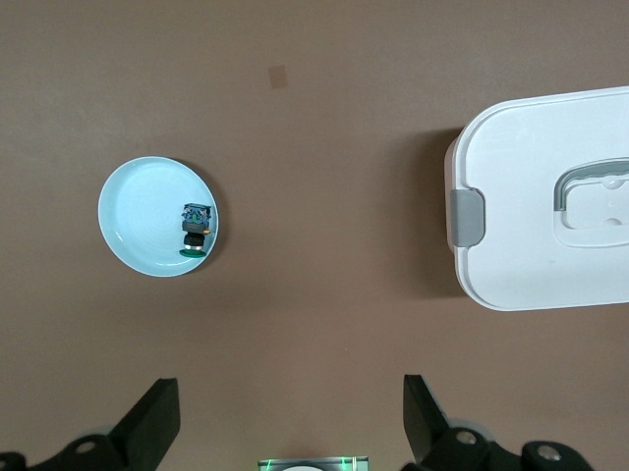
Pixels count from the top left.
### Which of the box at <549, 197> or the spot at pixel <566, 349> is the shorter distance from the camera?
box at <549, 197>

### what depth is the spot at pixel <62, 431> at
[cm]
69.2

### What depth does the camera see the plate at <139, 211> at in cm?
59.0

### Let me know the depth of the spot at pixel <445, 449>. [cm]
9.9

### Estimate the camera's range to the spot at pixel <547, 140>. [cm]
39.6

